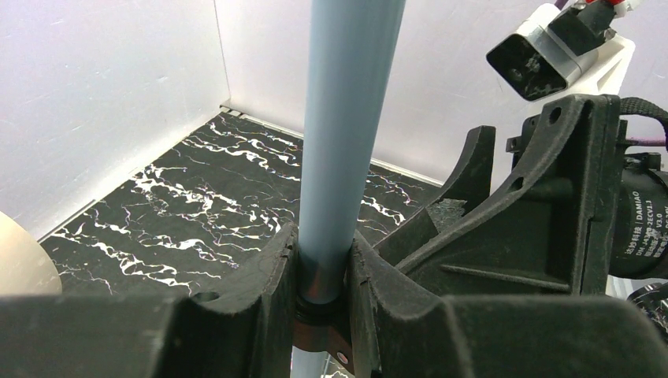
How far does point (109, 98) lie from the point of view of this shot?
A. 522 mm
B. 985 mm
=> A
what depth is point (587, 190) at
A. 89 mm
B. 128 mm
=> B
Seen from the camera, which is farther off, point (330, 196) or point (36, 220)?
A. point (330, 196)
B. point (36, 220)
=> B
